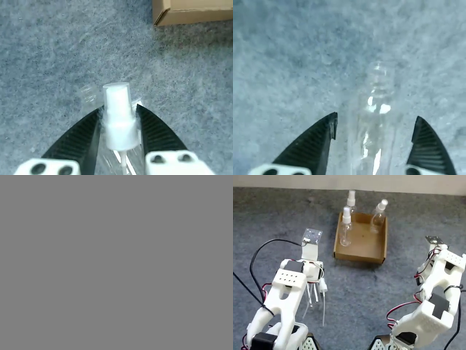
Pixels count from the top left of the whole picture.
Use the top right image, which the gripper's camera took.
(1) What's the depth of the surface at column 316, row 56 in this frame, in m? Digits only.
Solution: 0.125
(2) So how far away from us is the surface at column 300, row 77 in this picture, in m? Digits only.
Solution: 0.135
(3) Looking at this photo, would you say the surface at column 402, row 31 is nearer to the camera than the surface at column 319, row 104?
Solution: Yep
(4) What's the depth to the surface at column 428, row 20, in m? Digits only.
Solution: 0.108
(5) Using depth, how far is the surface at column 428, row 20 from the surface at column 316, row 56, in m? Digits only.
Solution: 0.082
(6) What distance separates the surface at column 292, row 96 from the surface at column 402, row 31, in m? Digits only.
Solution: 0.103
